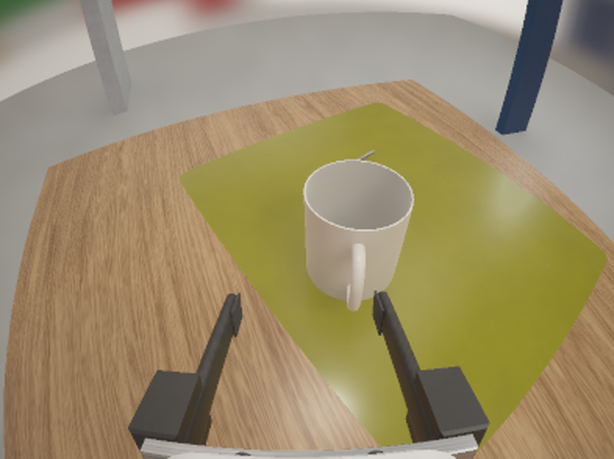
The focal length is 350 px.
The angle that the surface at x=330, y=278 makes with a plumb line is 0 deg.
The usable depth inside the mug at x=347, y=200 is 91 millimeters.
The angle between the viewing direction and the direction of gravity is 44 deg.
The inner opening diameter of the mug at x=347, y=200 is 87 millimeters.
